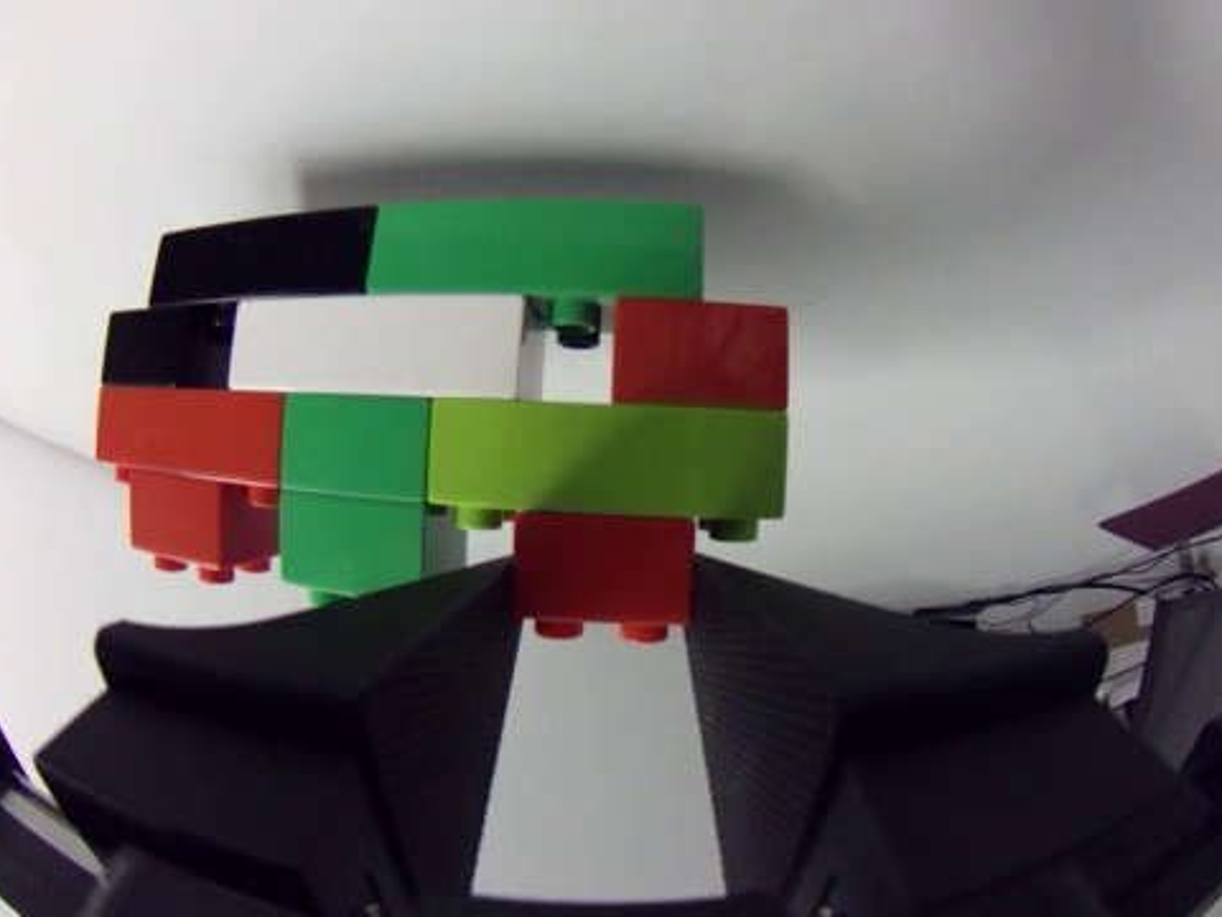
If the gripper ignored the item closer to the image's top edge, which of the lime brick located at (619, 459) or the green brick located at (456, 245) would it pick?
The lime brick.
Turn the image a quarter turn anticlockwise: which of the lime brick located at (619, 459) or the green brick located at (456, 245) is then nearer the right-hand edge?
The lime brick.
